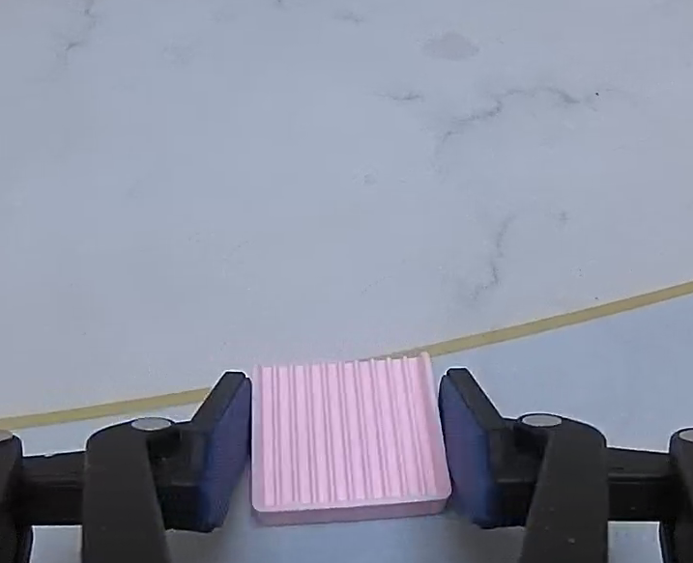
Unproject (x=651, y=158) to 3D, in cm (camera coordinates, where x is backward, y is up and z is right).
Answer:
(-22.9, 4.0, 10.4)

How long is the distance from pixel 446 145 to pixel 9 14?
215 mm

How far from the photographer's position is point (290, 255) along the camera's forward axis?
203 mm

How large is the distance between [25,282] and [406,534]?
0.128 m

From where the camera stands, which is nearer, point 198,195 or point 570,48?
point 198,195

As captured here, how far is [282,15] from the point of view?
11.19 inches

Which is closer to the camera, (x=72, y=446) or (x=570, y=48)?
(x=72, y=446)

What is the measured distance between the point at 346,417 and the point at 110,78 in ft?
0.572

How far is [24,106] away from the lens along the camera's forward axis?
25.0 centimetres

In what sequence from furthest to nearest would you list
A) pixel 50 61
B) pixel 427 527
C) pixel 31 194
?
pixel 50 61 → pixel 31 194 → pixel 427 527

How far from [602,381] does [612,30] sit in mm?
174

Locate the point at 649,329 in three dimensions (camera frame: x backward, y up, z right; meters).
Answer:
(-0.186, -0.014, 0.083)

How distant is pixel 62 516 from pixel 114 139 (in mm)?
171

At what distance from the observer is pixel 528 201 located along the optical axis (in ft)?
0.709

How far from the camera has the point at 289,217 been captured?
0.699 feet

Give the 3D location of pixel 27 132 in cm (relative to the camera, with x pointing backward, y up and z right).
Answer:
(-24.0, 5.2, -11.5)

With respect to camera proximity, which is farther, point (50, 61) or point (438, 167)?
point (50, 61)

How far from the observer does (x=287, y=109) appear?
0.245m

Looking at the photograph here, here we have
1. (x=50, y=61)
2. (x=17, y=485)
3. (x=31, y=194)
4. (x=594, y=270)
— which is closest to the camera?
(x=17, y=485)

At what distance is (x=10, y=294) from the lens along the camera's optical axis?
0.195 meters

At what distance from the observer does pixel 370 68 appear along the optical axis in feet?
0.854

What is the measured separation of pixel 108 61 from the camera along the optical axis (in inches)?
10.48

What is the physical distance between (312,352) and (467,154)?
0.089 meters
